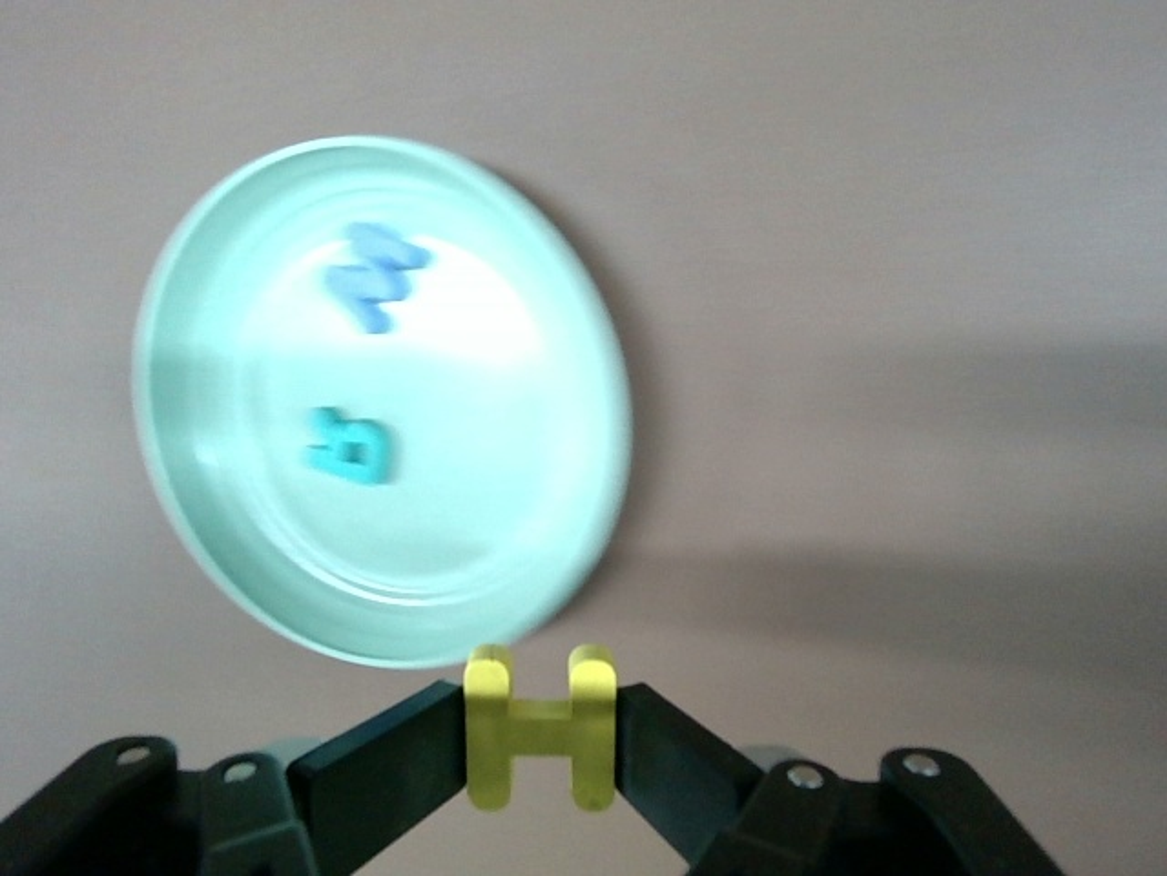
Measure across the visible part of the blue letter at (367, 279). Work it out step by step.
True span ≈ 3.4 cm
Edge pixels: (350, 309), (395, 233)
Span in pixels = √((395 − 350)² + (309 − 233)²) = 88 px
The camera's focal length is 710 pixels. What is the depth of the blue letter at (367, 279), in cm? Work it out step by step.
Depth = focal length × true span ÷ span in pixels = 710 × 3.4 ÷ 88 = 27.4 cm
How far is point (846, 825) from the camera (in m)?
0.097
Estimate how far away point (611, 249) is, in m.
0.254
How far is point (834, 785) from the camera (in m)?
0.105
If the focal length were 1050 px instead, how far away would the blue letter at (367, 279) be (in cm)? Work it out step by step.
Depth = focal length × true span ÷ span in pixels = 1050 × 3.4 ÷ 88 = 40.6 cm
